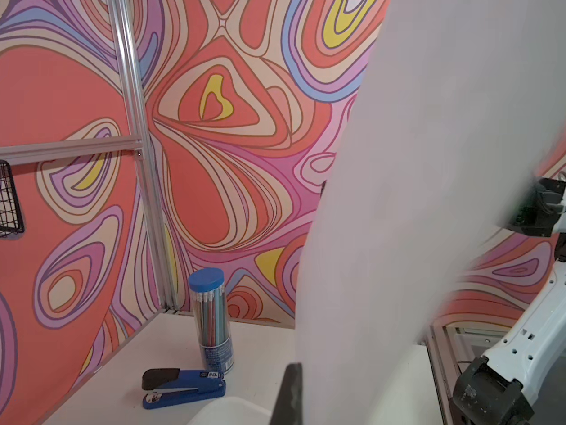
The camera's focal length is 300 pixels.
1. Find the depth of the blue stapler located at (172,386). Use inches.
22.7 in.
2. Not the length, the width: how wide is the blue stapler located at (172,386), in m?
0.060 m.
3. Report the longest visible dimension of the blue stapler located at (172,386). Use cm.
15.3 cm.
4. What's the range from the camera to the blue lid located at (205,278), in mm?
596 mm.
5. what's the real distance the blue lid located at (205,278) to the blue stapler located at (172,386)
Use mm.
197 mm.
